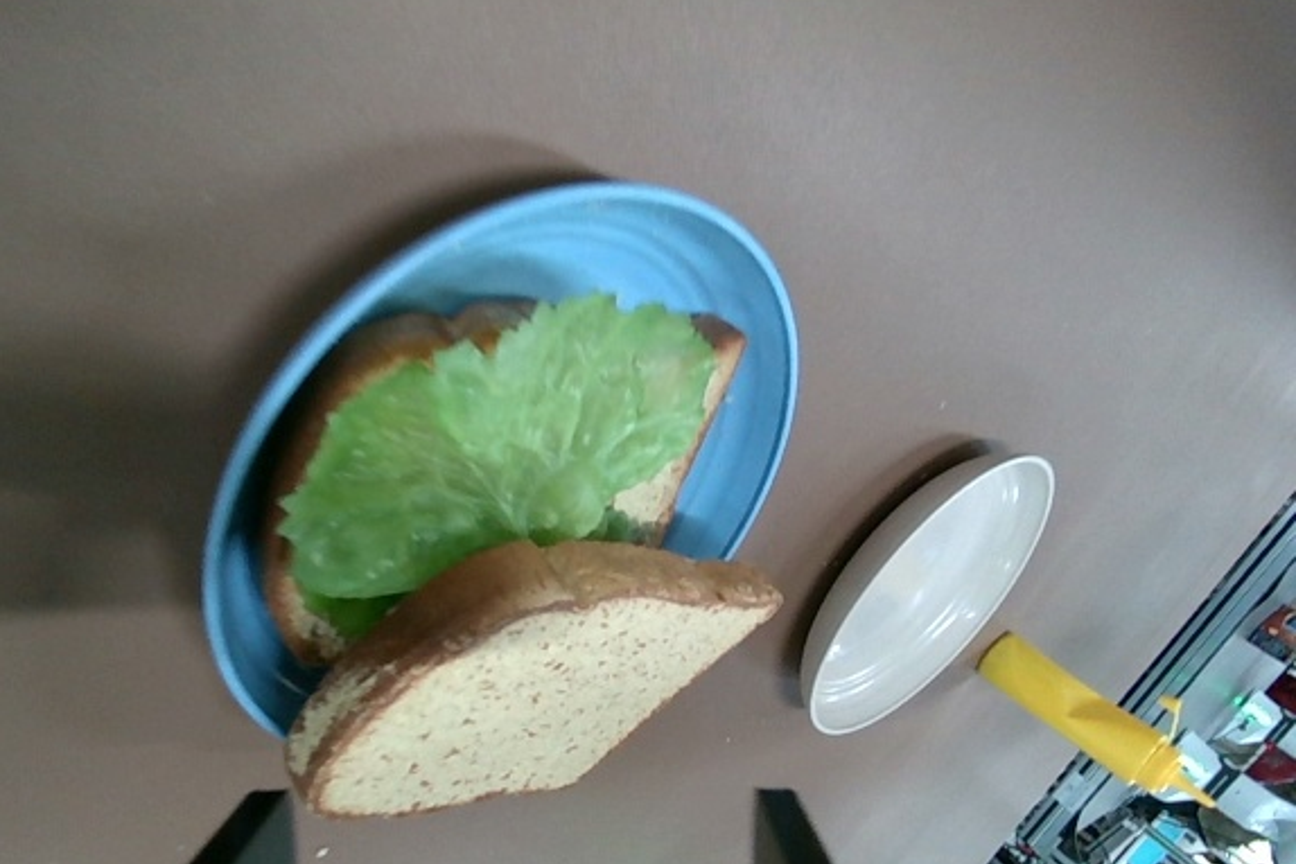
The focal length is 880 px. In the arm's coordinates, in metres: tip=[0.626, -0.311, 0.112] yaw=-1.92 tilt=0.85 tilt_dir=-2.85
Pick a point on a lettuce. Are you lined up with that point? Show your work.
Lettuce: at (470, 452)
Where the gripper would land if it went straight down: (371, 592)
Offset right in the image: about 0.031 m
Offset up in the image: about 0.025 m
Image right, in the arm's axes = (cos(yaw), sin(yaw)) = (cos(-1.92), sin(-1.92)) = (-0.342, -0.940)
Image up, in the arm's axes = (-sin(yaw), cos(yaw)) = (0.940, -0.342)
Move = offset right * image right + offset up * image up = 0.031 * (-0.342, -0.940) + 0.025 * (0.940, -0.342) = (0.013, -0.038) m
Goal = tip + move = (0.626, -0.311) + (0.013, -0.038) = (0.639, -0.349) m
Length of the move = sqrt(0.013^2 + (-0.038)^2) = 0.040 m
Lined up (within 0.02 m)? 0.040 >= 0.02, so no
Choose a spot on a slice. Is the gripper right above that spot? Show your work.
Slice: at (520, 666)
Where the gripper would land if it went straight down: (371, 592)
Offset right in the image: about 0.026 m
Offset up in the image: about -0.029 m
Image right, in the arm's axes = (cos(yaw), sin(yaw)) = (cos(-1.92), sin(-1.92)) = (-0.342, -0.940)
Image up, in the arm's axes = (-sin(yaw), cos(yaw)) = (0.940, -0.342)
Move = offset right * image right + offset up * image up = 0.026 * (-0.342, -0.940) + (-0.029) * (0.940, -0.342) = (-0.036, -0.015) m
Goal = tip + move = (0.626, -0.311) + (-0.036, -0.015) = (0.590, -0.326) m
Length of the move = sqrt((-0.036)^2 + (-0.015)^2) = 0.039 m
Lined up (within 0.02 m)? 0.039 >= 0.02, so no
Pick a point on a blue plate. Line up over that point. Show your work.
Blue plate: at (651, 244)
Where the gripper would land if it went straight down: (371, 592)
Offset right in the image: about 0.111 m
Offset up in the image: about 0.039 m
Image right, in the arm's axes = (cos(yaw), sin(yaw)) = (cos(-1.92), sin(-1.92)) = (-0.342, -0.940)
Image up, in the arm's axes = (-sin(yaw), cos(yaw)) = (0.940, -0.342)
Move = offset right * image right + offset up * image up = 0.111 * (-0.342, -0.940) + 0.039 * (0.940, -0.342) = (-0.001, -0.118) m
Goal = tip + move = (0.626, -0.311) + (-0.001, -0.118) = (0.625, -0.429) m
Length of the move = sqrt((-0.001)^2 + (-0.118)^2) = 0.118 m
Lined up before the move (within 0.02 m)? 0.118 >= 0.02, so no
